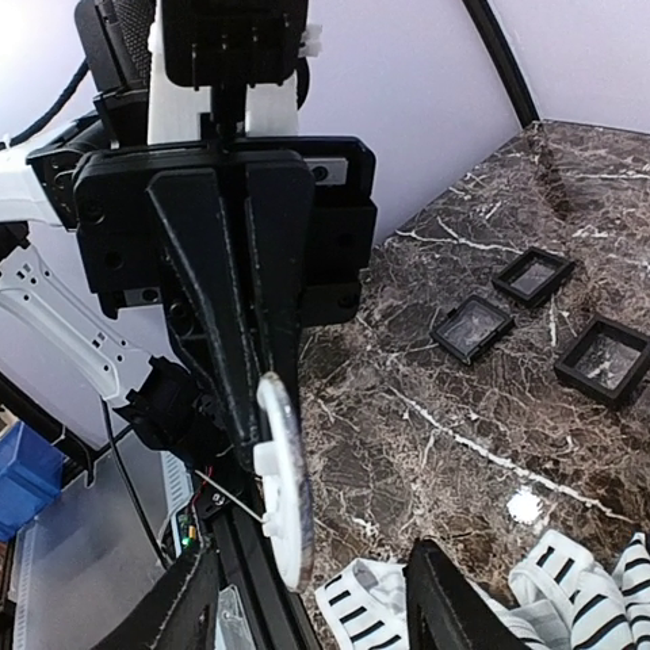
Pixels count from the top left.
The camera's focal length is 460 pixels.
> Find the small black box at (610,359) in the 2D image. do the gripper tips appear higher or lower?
The gripper tips are lower in the 2D image.
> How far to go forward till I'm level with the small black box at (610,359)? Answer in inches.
Looking down the gripper's axis, the fingertips are behind the small black box at (610,359) by 9.4in.
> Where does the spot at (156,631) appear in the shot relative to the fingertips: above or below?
In the shot, the spot at (156,631) is below the fingertips.
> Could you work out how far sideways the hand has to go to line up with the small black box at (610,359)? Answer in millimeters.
The side offset from the fingertips to the small black box at (610,359) works out to 257mm to the right.
